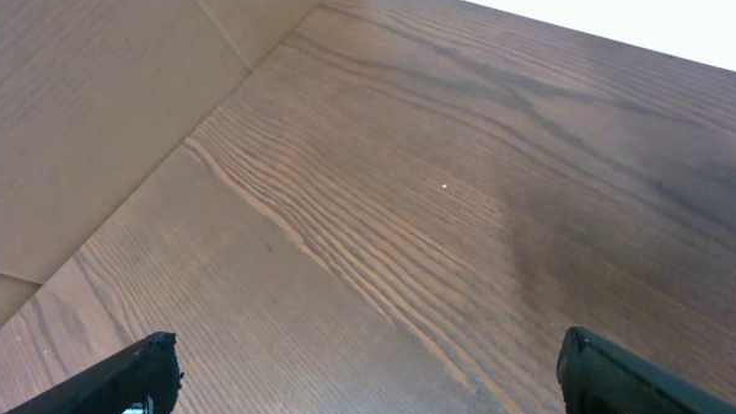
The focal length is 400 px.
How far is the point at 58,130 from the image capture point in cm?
41.9

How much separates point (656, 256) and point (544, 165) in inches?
4.43

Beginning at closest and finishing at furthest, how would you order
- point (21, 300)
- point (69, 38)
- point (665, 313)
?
1. point (665, 313)
2. point (69, 38)
3. point (21, 300)

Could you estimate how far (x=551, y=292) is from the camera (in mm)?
313

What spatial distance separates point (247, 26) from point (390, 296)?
40.3 centimetres

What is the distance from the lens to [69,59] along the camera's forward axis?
399 mm

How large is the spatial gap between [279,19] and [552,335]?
510mm

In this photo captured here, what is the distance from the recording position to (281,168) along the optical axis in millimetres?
448

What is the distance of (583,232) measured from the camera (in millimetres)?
327

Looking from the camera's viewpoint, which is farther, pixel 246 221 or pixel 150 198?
pixel 150 198

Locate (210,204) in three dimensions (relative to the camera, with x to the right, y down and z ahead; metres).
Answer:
(-0.181, -0.003, 0.454)

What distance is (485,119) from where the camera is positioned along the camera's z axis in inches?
15.91

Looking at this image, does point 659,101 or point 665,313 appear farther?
point 659,101

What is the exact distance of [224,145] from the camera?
0.49 meters

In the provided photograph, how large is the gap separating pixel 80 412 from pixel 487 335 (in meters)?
0.29

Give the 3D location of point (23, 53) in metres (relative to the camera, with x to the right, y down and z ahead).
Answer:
(-0.329, -0.147, 0.371)

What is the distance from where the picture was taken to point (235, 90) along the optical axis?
0.54 metres

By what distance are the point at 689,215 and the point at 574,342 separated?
0.30m

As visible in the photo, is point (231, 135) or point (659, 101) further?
point (231, 135)

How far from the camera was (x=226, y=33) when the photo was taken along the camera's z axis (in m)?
0.51

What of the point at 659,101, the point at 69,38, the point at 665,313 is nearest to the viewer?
the point at 665,313

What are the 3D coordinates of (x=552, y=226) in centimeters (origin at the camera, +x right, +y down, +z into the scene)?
(15.4, 1.7, 33.6)

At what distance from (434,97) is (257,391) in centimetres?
33.8
